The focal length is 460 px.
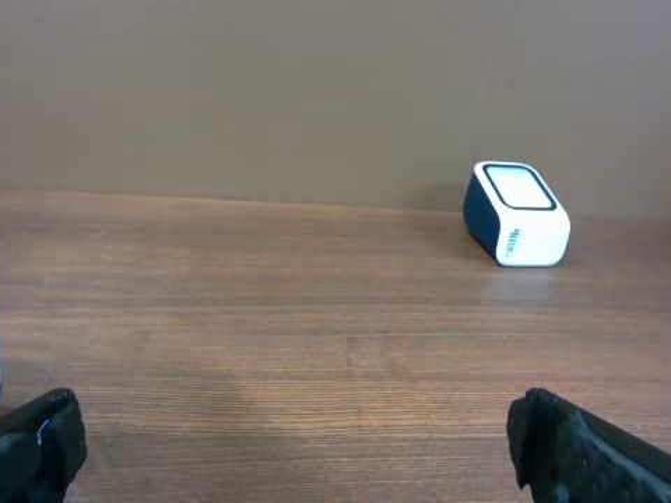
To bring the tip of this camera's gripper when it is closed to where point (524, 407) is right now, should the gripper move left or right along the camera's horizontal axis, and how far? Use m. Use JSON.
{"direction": "right", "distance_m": 0.047}

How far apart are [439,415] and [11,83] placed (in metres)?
0.593

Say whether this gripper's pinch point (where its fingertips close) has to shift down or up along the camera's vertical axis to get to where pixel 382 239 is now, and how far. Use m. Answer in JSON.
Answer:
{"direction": "up", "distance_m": 0.048}

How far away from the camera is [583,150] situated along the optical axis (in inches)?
25.61

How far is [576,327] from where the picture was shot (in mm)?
449

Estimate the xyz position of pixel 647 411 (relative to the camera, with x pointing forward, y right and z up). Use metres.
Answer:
(0.361, 0.238, -0.123)

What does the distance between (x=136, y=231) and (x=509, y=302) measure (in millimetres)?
417

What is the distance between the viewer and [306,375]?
13.73 inches

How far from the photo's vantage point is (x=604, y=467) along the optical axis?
72 millimetres

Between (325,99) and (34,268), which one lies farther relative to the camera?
(325,99)

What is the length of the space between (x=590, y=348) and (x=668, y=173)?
414 mm

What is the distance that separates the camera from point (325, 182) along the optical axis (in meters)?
0.628

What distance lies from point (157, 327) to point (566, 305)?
40.3cm

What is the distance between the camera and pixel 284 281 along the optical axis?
459mm

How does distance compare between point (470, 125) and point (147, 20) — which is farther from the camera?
point (470, 125)

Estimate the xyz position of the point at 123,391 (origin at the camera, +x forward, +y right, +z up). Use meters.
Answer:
(0.310, -0.150, -0.099)

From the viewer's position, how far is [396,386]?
0.351 m

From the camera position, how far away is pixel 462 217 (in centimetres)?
65.0

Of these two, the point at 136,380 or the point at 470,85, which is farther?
the point at 470,85

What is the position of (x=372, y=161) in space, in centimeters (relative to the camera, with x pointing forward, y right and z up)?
(62.1, 4.9, 12.2)

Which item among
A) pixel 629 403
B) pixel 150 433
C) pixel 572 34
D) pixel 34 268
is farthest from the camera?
pixel 572 34

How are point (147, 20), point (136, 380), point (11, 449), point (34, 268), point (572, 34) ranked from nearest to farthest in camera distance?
1. point (11, 449)
2. point (136, 380)
3. point (34, 268)
4. point (147, 20)
5. point (572, 34)

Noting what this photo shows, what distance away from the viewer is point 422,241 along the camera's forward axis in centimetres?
57.4

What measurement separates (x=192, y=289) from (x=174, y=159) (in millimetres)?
237

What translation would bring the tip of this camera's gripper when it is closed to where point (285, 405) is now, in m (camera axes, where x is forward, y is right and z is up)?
(0.225, -0.028, -0.076)

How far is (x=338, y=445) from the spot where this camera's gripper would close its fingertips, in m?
0.223

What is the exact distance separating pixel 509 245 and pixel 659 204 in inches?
13.70
